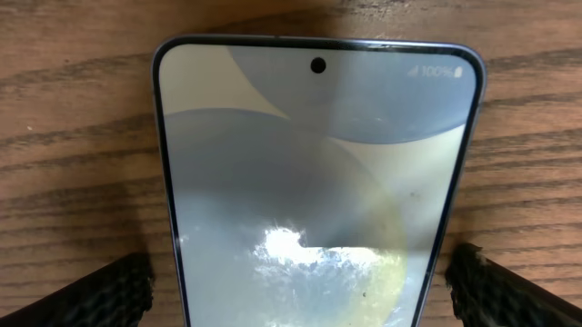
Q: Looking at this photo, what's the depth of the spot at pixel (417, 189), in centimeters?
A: 7.5cm
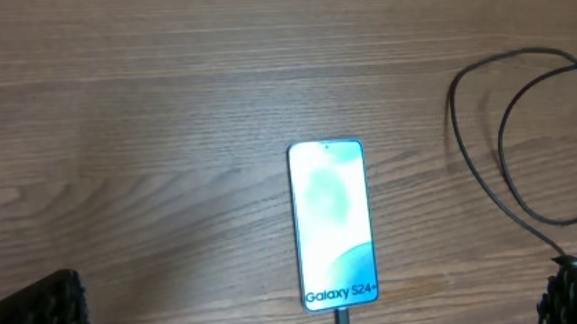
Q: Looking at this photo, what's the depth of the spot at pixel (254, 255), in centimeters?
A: 42.3cm
